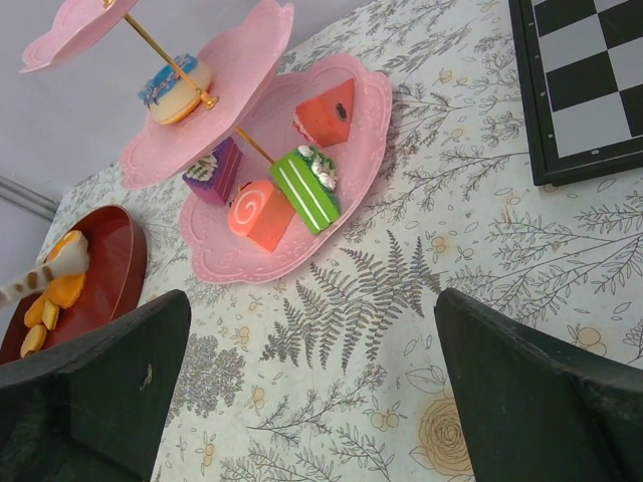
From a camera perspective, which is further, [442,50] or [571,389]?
[442,50]

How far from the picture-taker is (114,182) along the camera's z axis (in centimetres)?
71.6

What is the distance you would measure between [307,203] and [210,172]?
15.0 centimetres

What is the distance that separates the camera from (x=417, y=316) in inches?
11.32

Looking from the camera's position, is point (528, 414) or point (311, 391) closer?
point (528, 414)

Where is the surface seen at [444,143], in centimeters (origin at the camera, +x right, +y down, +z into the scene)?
(9.6, -7.6, 34.1)

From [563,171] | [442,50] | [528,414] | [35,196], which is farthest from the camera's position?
[35,196]

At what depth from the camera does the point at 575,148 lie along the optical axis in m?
0.255

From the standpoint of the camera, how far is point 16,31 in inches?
21.35

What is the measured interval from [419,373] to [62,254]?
1.764ft

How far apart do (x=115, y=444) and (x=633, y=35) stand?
33.7 centimetres

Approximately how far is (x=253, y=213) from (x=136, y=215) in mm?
304

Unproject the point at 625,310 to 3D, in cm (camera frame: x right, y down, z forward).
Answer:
(15.5, 3.6, 22.2)

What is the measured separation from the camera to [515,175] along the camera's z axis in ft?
0.960

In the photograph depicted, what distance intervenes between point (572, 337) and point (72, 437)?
9.26 inches

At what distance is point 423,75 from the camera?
391mm

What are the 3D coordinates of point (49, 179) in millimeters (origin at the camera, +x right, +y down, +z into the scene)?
(-512, -116, 805)

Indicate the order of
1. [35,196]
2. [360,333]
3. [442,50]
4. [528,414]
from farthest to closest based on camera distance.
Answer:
[35,196] → [442,50] → [360,333] → [528,414]

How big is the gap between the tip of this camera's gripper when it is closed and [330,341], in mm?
179

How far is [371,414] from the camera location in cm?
27.5

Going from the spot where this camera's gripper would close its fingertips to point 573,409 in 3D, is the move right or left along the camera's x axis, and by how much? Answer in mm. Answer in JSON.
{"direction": "right", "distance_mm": 45}

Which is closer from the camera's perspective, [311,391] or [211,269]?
[311,391]

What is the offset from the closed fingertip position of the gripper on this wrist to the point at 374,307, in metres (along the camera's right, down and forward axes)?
(0.041, 0.028, 0.161)

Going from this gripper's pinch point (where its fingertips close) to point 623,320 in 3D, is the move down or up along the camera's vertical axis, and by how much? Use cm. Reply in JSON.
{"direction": "down", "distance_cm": 2.1}

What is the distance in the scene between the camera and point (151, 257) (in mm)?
528

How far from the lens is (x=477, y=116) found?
33.4 cm

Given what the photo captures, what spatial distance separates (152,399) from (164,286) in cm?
39.0
